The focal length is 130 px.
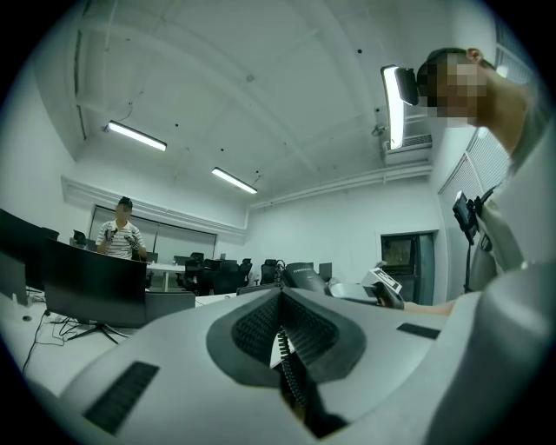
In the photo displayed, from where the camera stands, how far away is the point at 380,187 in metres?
2.403

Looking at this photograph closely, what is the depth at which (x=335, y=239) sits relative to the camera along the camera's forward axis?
2.826 m

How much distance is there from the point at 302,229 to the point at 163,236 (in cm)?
379.7

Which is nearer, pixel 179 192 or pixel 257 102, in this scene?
pixel 257 102

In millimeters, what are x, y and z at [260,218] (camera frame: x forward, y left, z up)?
(4512, 631, 138)

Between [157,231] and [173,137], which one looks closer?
[173,137]

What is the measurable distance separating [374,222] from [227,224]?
376.3 cm

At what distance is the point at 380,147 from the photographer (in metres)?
2.166

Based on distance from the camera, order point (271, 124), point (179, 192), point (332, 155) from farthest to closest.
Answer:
1. point (179, 192)
2. point (332, 155)
3. point (271, 124)

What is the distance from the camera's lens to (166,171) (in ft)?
9.165

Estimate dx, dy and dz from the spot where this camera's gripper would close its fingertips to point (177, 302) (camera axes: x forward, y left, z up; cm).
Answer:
(56.0, 68.4, -48.8)

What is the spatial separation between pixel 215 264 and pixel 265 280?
66.50 inches

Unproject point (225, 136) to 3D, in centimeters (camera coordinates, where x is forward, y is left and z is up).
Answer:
(231.1, 108.8, 176.6)

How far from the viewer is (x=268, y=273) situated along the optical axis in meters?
3.451

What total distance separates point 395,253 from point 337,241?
1234mm

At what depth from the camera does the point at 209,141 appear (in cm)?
237.5

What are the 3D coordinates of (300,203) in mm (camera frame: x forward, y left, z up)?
(3656, -616, 532)

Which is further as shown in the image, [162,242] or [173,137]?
[162,242]

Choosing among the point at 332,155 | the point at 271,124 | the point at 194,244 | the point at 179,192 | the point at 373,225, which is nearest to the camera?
the point at 271,124

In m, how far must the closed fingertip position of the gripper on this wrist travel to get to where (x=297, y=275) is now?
0.053

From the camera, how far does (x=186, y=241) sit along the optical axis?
336.8 cm

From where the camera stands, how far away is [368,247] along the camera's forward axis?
2348 mm

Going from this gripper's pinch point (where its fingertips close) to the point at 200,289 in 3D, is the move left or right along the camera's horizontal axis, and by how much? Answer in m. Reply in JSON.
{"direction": "left", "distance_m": 1.313}

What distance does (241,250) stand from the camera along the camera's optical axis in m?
4.686

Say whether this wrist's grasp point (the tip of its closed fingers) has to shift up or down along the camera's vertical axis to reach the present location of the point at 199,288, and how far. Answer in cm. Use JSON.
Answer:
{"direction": "down", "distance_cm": 103.8}

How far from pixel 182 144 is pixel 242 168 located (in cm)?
159.3

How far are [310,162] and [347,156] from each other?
87.1 centimetres
